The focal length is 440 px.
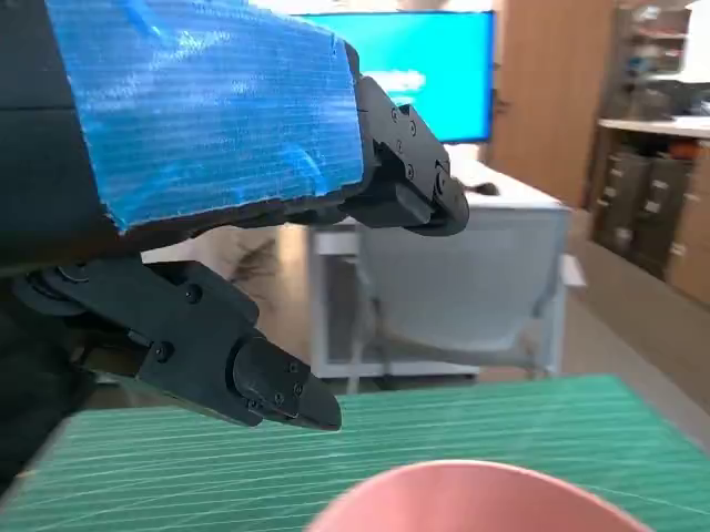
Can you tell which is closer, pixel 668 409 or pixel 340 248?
pixel 340 248

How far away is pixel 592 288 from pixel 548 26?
8.064 feet

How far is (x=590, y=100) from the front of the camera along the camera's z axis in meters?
3.58

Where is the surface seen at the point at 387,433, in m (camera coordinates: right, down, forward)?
(0.033, 0.158, 0.414)

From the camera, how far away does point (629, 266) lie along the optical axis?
2.78 m

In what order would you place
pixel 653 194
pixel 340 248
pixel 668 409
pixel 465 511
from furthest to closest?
pixel 653 194
pixel 668 409
pixel 340 248
pixel 465 511

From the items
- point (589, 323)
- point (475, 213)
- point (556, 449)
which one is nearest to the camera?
point (556, 449)

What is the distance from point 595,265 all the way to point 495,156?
5.583 feet

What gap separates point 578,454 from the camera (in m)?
0.39

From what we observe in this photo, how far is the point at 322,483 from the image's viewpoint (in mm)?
358

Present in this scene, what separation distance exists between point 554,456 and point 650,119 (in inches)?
123.11

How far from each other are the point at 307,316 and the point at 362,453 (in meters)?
1.78

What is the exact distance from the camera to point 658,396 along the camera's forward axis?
156.8 centimetres

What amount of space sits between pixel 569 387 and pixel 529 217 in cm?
50.3

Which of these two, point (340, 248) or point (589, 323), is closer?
point (340, 248)

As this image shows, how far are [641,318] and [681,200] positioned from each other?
2.468 ft

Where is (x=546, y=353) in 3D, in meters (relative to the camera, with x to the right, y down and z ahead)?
(0.463, 0.203, 1.040)

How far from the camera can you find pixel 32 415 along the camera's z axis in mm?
931

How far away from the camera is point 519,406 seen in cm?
45.1

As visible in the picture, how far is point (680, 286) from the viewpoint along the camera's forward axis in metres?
2.30

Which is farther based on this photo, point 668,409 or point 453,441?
point 668,409

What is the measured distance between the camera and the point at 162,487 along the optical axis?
0.35 meters

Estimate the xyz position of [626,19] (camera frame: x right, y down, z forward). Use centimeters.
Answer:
(196.2, -179.7, 310.0)
